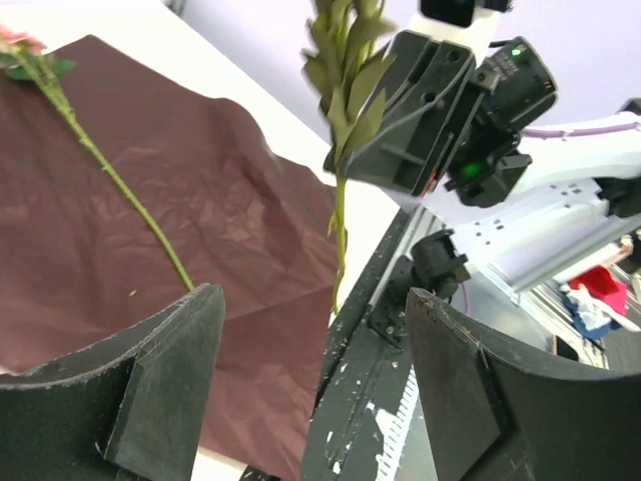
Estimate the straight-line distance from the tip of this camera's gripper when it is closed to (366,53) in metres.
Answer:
0.11

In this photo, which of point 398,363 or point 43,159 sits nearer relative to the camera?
point 43,159

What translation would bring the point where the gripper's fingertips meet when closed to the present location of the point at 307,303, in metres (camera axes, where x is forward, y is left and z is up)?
(0.402, 0.015, -0.066)

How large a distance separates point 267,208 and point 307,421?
1.026ft

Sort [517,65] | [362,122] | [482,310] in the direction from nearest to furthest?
[362,122] < [517,65] < [482,310]

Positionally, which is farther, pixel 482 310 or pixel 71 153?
pixel 482 310

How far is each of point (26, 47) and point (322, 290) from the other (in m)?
0.53

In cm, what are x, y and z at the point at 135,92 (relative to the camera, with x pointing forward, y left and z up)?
(63.2, 30.1, 24.3)

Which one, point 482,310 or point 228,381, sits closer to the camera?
point 228,381

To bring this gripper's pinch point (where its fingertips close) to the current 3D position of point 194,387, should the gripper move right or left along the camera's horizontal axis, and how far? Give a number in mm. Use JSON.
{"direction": "left", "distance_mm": 33}

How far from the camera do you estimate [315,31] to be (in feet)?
0.57

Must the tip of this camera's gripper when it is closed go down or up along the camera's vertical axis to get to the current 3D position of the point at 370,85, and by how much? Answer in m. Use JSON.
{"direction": "up", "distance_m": 0.094}

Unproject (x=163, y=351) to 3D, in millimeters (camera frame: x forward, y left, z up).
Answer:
(90, 36, -25)

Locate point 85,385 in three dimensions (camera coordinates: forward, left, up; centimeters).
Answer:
(6.0, 3.6, -2.2)

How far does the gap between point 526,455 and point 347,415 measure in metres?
0.46

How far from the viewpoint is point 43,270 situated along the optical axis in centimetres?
39.2

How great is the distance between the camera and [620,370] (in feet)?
3.20

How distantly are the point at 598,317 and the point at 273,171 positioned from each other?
0.94 meters

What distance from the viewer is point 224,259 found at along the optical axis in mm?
530

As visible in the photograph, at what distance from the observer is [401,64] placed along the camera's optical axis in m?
0.26

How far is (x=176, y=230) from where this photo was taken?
0.52 m

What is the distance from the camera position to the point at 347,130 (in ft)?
0.68

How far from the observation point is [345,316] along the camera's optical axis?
23.40 inches

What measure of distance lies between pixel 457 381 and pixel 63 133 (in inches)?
23.03

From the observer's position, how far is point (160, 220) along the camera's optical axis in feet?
1.68

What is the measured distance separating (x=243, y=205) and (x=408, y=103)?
1.288ft

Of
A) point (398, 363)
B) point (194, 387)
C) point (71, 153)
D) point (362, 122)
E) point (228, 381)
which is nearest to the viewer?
point (194, 387)
